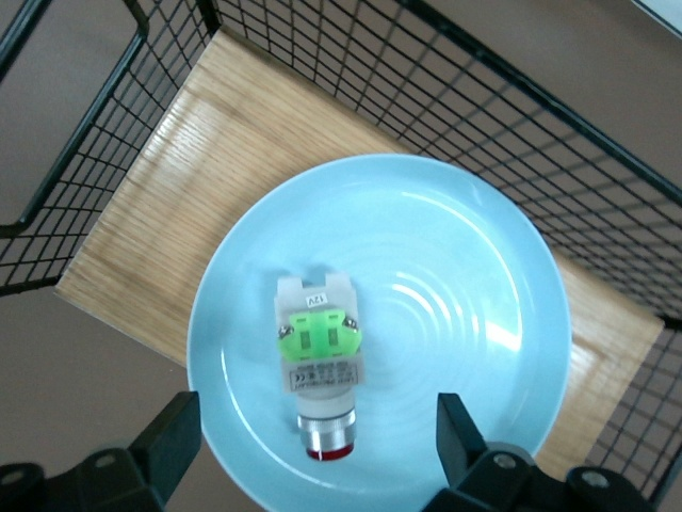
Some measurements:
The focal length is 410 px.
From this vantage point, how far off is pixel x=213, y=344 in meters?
0.190 metres
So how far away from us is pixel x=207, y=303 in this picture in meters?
0.184 metres
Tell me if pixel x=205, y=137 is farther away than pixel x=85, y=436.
no
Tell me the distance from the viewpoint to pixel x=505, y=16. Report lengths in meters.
0.389 metres
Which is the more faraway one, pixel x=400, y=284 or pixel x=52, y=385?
pixel x=52, y=385
